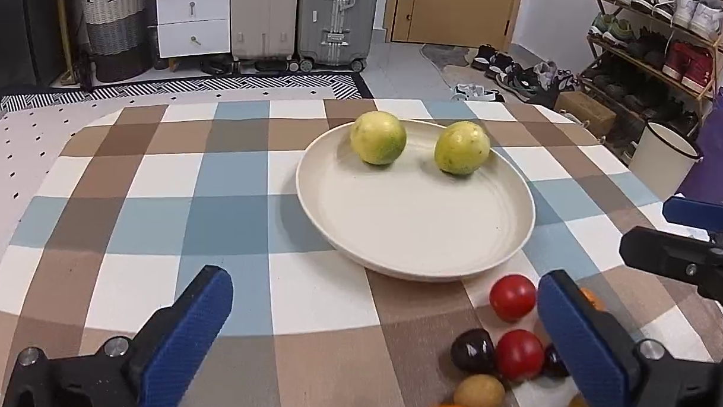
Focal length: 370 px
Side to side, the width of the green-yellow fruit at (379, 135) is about 48 mm.
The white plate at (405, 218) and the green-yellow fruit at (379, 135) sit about 76 mm from each other.
